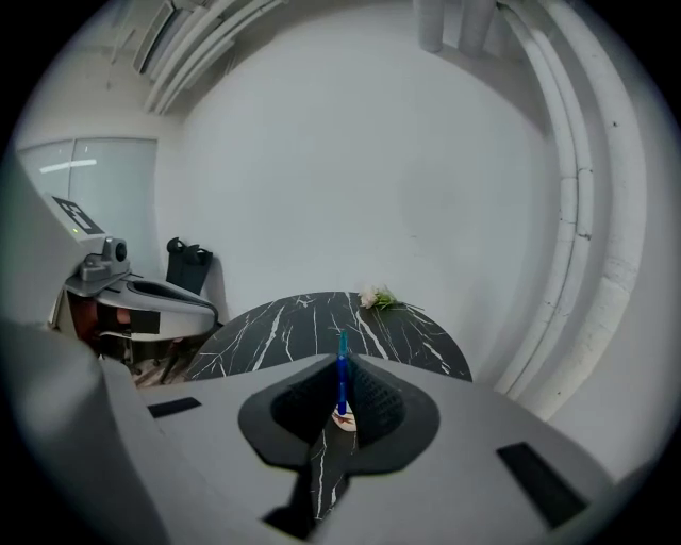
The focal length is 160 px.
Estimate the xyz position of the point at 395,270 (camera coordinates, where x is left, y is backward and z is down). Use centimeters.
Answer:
(-25.3, -74.6, -1.1)

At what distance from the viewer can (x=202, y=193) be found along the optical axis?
1.077 m

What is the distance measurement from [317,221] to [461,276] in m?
0.748

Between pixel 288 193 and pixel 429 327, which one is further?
pixel 288 193

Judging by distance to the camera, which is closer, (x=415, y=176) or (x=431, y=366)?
(x=431, y=366)

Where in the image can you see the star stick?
[341, 373]

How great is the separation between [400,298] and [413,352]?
0.376m

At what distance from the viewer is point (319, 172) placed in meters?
0.727

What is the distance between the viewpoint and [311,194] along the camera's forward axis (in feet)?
2.537

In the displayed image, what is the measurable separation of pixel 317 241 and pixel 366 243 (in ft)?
0.858

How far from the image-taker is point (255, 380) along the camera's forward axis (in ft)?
0.207

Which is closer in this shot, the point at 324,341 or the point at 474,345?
the point at 324,341

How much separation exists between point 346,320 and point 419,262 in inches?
16.64

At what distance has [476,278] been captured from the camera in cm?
61.5

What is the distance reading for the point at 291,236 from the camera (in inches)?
34.71

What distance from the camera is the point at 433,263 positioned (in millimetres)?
673

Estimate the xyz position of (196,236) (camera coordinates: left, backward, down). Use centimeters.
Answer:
(147.4, -127.3, -36.7)

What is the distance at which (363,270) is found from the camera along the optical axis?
0.802 meters
